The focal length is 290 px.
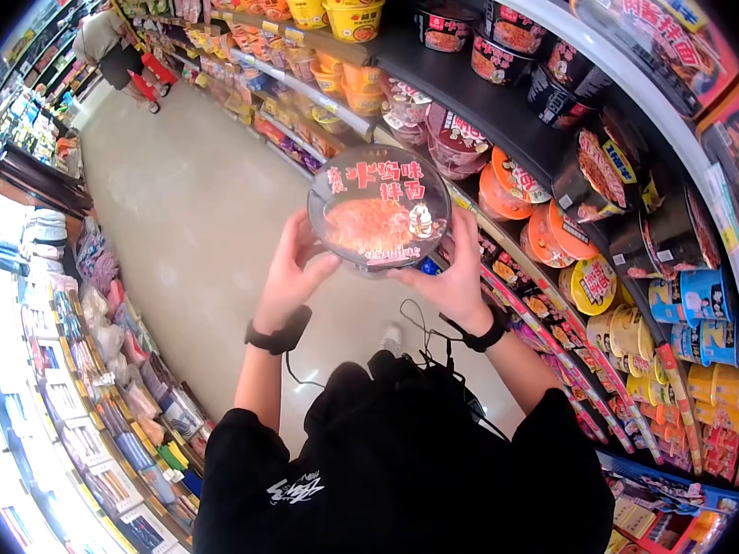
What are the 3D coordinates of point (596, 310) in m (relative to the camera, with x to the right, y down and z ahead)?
(0.542, 0.077, 0.516)

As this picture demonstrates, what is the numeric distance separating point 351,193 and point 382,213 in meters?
0.040

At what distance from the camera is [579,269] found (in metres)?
0.526

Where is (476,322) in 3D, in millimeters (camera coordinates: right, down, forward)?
(126, 53, 314)

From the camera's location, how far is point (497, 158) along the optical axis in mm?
460

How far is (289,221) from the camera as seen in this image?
0.316 m

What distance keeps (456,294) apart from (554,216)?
323 mm

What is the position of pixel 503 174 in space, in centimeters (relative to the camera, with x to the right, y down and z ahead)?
(25.1, -19.2, 46.4)

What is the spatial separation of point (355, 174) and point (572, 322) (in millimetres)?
706

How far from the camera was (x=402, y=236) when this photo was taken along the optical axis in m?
0.272

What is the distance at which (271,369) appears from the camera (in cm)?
34.8

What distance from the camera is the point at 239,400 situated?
1.089 feet

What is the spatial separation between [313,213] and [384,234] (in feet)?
0.245

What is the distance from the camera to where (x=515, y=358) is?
1.025 ft

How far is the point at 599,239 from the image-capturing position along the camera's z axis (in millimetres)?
392

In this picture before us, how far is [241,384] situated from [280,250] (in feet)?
0.616

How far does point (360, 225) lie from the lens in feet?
0.904

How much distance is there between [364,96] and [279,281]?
55.3 cm
